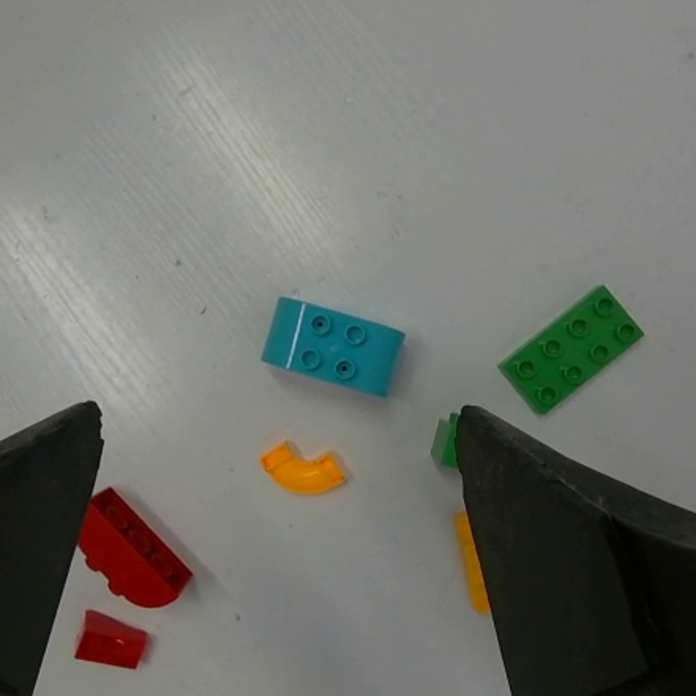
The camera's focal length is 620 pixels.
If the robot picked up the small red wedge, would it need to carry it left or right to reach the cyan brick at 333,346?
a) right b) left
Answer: a
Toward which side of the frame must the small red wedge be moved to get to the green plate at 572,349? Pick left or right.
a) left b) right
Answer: b
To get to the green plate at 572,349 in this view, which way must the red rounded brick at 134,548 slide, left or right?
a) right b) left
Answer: a
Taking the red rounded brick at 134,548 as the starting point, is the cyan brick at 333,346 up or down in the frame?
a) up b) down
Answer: a
